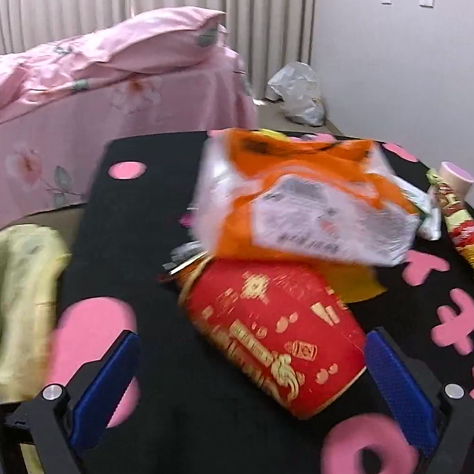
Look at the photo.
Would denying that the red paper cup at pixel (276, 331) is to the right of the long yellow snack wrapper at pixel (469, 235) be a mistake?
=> no
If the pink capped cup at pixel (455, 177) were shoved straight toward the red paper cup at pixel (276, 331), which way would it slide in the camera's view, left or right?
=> left
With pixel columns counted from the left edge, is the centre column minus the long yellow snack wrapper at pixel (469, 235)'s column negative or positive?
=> negative
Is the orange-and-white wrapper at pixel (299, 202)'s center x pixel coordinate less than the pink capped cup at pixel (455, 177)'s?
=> yes
